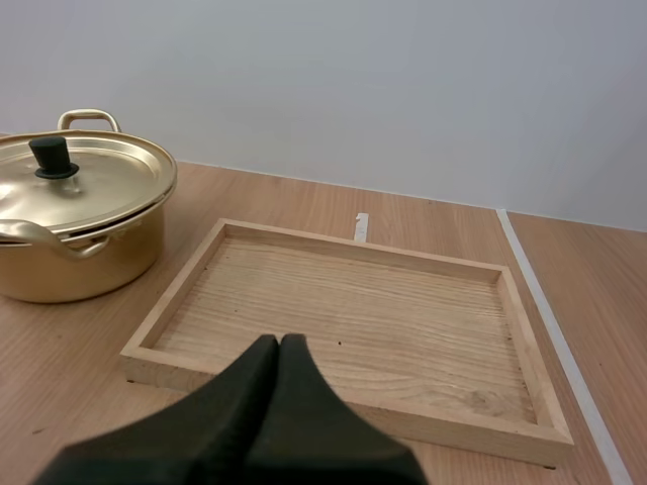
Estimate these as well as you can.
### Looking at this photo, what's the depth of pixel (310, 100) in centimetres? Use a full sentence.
Relative to the camera, pixel (310, 100) sits at a depth of 43.3 cm.

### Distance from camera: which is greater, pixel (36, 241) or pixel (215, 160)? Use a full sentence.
Seen from the camera, of pixel (36, 241) and pixel (215, 160) the further one is pixel (215, 160).

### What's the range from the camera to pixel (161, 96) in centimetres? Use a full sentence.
The camera is separated from pixel (161, 96) by 45.5 cm.

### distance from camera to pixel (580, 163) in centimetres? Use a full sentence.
The z-distance from the camera to pixel (580, 163) is 42.9 cm.

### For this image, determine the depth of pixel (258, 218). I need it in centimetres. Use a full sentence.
The camera is separated from pixel (258, 218) by 40.8 cm.

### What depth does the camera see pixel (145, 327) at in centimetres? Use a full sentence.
The z-distance from the camera to pixel (145, 327) is 24.7 cm.

